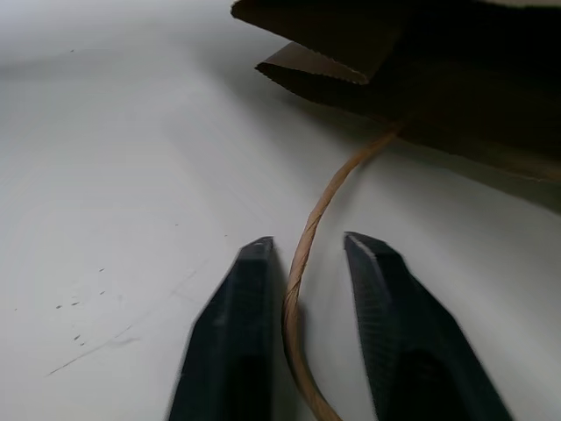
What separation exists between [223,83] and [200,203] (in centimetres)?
6.8

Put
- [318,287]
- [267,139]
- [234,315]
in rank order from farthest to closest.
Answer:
[267,139] > [318,287] > [234,315]

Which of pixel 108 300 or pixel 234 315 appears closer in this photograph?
pixel 234 315

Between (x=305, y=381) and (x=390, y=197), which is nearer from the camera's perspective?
(x=305, y=381)

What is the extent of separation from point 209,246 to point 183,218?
14mm

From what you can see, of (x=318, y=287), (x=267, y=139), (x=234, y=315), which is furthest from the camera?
(x=267, y=139)

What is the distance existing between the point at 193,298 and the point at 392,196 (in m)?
0.072

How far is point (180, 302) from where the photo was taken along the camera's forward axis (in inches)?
3.91

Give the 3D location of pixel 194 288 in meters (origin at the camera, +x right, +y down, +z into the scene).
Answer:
(-0.024, 0.023, 0.101)

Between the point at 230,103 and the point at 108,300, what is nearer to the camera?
the point at 108,300

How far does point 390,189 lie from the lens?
117 mm

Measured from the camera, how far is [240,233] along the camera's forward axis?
4.36 inches

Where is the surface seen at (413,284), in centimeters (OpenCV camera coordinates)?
(2.8, 1.5, 7.1)

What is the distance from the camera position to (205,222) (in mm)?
114

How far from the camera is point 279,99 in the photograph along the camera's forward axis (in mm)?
150

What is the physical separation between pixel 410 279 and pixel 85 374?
8.5 centimetres

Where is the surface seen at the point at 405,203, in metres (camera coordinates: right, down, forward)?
(0.043, -0.002, 0.116)

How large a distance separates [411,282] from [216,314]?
40 millimetres

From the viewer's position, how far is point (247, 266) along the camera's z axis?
7.6 centimetres

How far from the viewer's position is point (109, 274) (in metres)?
0.105

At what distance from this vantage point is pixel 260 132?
14.0 cm

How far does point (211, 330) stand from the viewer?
0.217ft
